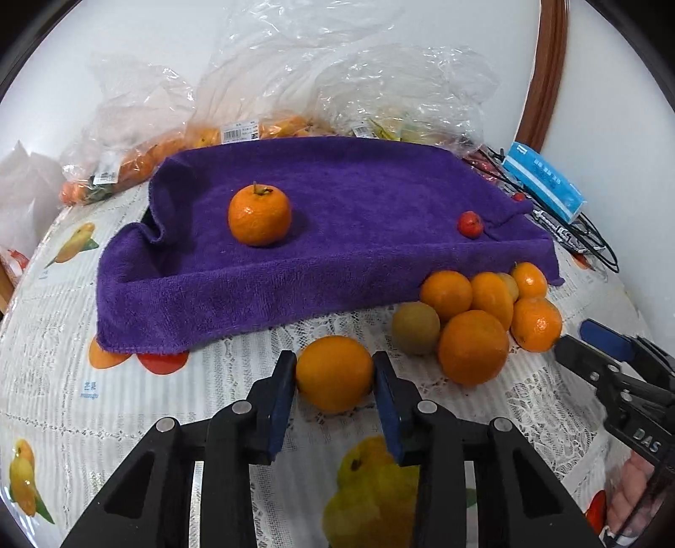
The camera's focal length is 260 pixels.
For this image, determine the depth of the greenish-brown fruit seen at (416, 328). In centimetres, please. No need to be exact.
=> 13
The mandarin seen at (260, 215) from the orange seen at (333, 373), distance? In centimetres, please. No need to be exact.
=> 11
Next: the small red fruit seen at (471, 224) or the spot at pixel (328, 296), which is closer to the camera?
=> spot at pixel (328, 296)
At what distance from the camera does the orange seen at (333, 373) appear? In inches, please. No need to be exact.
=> 4
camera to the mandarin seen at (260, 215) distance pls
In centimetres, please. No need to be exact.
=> 15
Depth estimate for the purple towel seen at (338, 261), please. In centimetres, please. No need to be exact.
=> 13
